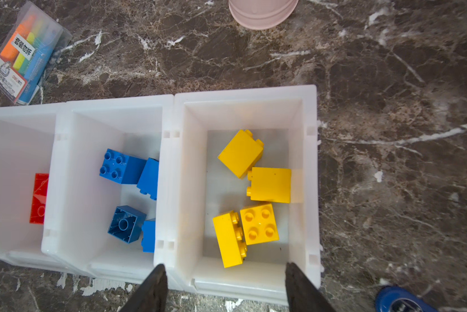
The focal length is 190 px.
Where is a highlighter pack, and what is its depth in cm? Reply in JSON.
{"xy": [21, 65], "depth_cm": 30.1}
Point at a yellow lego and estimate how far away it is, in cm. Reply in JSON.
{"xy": [242, 152], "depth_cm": 19.8}
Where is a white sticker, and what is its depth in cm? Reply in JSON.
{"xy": [21, 44], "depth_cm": 30.2}
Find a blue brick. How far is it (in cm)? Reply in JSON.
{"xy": [122, 167], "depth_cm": 21.6}
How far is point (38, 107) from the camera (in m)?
0.202
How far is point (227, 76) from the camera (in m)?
0.248
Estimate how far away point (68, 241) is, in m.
0.187
